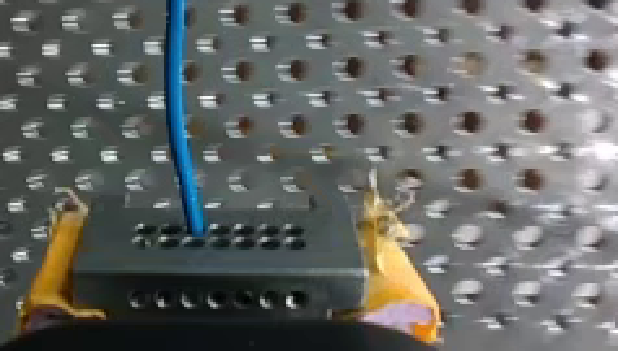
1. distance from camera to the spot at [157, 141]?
The spot at [157, 141] sits about 0.288m away.
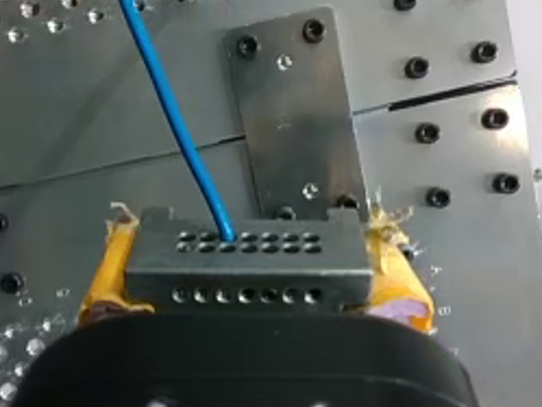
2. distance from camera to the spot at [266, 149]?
The spot at [266, 149] sits about 0.306m away.
